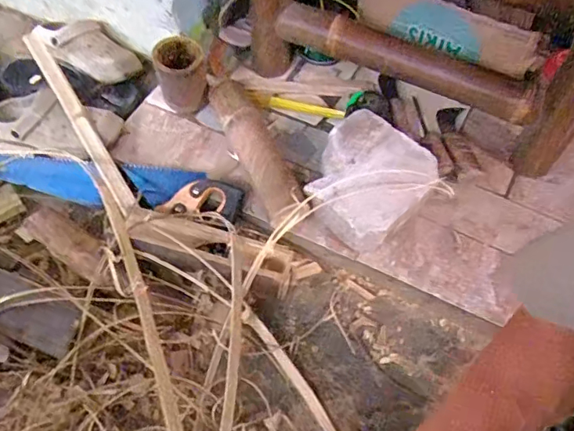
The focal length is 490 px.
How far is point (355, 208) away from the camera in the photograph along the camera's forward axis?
750 mm

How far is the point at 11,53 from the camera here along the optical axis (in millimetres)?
1045

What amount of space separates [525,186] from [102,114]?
768 mm

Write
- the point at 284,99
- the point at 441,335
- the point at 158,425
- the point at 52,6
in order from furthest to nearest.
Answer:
1. the point at 52,6
2. the point at 284,99
3. the point at 441,335
4. the point at 158,425

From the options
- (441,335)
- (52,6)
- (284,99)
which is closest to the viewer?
(441,335)

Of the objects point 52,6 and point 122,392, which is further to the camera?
point 52,6

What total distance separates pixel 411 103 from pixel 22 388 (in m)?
0.786

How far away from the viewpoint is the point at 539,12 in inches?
30.17

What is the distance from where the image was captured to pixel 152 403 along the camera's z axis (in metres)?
0.685

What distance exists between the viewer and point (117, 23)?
99.1cm

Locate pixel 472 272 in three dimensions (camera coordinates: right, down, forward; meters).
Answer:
(0.298, 0.091, 0.773)

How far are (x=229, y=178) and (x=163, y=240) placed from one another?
17.5cm

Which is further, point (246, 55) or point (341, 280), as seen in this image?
point (246, 55)

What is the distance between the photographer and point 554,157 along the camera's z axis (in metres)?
0.868

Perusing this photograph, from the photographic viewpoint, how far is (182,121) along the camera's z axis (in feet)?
3.033

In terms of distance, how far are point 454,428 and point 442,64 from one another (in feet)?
2.101

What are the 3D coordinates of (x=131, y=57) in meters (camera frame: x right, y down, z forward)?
(-0.299, -0.304, 0.970)

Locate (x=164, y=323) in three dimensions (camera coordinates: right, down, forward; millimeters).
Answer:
(-179, 159, 737)

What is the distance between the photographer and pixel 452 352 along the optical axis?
0.743m

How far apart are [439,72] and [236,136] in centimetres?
36.0

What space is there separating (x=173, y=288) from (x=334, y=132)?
14.45 inches

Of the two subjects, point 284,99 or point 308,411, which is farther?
point 284,99

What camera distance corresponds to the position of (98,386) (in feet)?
2.236
